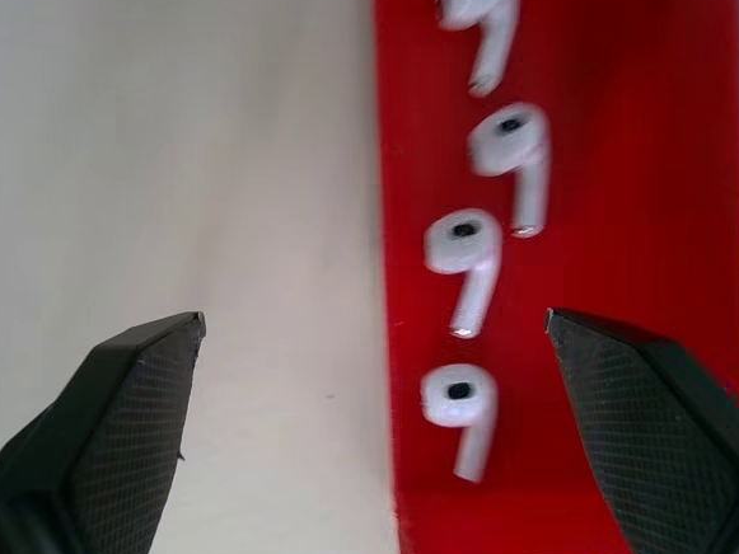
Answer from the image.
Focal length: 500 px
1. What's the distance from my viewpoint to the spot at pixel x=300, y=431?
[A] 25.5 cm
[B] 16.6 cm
B
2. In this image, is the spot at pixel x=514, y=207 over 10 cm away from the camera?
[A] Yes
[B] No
A
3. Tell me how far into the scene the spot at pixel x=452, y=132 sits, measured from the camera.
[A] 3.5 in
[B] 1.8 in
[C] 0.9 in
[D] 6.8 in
D
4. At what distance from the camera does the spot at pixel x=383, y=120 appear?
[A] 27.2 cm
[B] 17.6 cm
B
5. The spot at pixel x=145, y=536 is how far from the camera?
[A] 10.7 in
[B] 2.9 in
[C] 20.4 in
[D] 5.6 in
B
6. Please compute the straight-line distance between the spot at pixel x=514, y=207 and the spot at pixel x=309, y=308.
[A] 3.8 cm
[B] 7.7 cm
B
